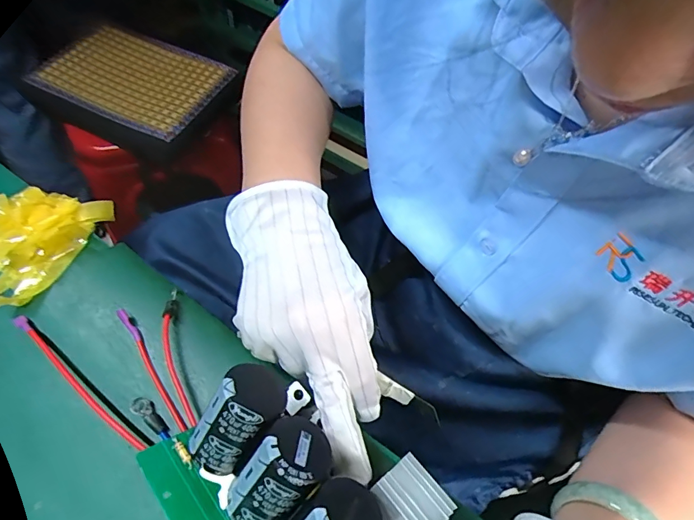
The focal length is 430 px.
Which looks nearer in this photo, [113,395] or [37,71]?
[113,395]

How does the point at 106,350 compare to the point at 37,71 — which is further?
the point at 37,71

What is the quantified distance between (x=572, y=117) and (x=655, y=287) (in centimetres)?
9.7

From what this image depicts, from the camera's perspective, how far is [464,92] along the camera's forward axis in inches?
10.75

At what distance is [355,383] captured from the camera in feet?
0.827

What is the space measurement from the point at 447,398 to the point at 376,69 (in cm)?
27.7

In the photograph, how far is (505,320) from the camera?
0.298 m

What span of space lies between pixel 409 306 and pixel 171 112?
0.562m

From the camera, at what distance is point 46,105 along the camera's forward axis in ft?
2.432

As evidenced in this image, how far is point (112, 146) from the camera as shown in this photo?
0.735 metres

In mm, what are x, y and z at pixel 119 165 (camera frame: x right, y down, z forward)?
(-404, -168, 755)

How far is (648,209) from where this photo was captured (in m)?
0.217

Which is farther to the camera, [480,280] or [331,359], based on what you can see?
[480,280]

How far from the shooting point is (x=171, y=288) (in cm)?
33.4

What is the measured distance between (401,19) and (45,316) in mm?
329

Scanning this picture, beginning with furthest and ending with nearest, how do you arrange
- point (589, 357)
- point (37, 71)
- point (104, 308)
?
1. point (37, 71)
2. point (104, 308)
3. point (589, 357)

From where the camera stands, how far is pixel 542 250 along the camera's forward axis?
274mm

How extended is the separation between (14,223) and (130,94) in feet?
1.655

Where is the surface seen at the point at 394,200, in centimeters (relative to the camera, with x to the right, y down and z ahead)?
(3.9, -4.9, 35.1)

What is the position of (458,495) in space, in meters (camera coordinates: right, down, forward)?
(0.117, 0.248, 0.449)

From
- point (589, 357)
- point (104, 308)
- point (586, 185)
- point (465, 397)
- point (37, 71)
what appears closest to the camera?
point (586, 185)

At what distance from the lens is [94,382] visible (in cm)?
29.3
